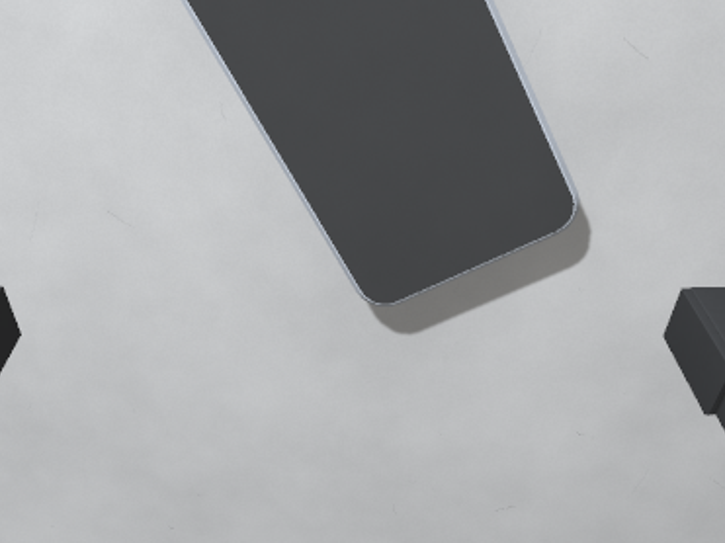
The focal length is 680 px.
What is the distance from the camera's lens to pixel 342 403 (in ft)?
0.787

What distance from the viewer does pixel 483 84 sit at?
18.1 cm

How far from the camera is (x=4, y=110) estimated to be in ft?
0.651

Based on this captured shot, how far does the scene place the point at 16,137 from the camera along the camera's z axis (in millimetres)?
202

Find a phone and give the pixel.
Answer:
(346, 16)

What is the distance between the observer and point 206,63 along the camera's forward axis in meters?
0.190

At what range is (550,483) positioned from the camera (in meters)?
0.251

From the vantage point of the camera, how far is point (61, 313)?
0.229 metres
